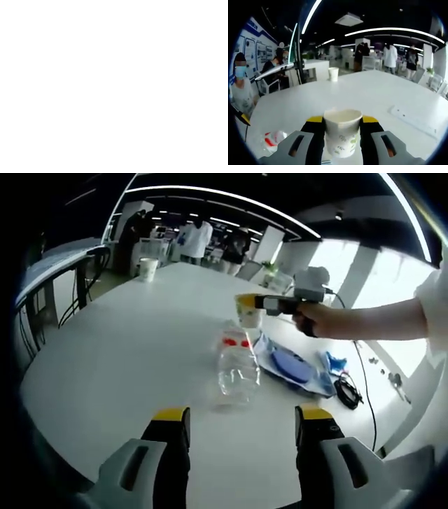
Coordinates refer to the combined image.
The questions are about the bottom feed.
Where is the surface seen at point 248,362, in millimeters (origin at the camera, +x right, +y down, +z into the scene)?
(13, 22, 198)

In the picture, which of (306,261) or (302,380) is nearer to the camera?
(302,380)

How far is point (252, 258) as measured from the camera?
4.884m

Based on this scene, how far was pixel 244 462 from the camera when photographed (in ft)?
0.427

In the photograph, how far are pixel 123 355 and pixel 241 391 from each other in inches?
7.40

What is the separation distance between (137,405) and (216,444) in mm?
103

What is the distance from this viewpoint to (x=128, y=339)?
207 mm

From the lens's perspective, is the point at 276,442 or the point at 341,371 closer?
the point at 276,442

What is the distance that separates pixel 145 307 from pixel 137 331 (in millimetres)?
102

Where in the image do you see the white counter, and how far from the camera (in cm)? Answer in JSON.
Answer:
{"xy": [126, 348], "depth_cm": 19.1}

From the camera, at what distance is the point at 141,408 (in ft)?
0.447

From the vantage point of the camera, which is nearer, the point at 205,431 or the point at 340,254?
the point at 205,431

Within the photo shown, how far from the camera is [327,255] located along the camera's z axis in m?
2.980

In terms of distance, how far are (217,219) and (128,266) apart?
367.6cm

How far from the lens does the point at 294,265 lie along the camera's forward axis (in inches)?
169.75

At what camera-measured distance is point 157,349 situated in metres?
0.221

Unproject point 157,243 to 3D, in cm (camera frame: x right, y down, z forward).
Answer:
(-133.0, -169.3, 175.0)

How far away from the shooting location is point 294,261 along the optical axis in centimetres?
435.4
